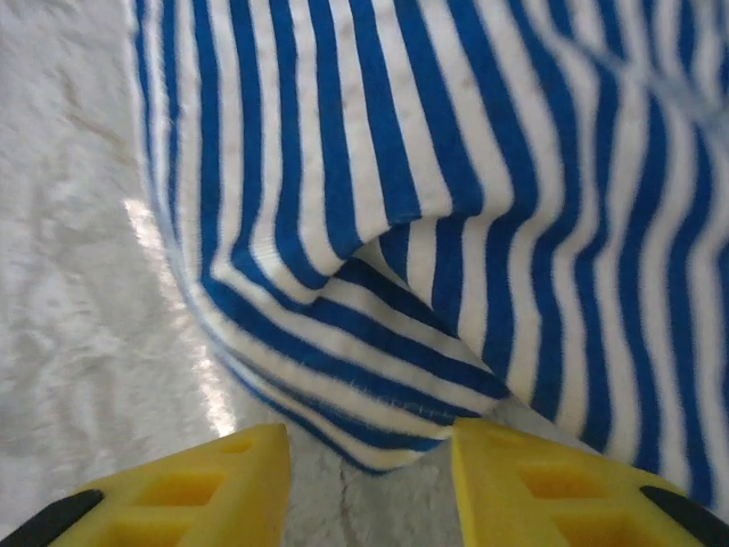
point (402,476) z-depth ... 101 mm
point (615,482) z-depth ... 65 mm
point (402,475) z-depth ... 101 mm
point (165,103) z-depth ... 105 mm
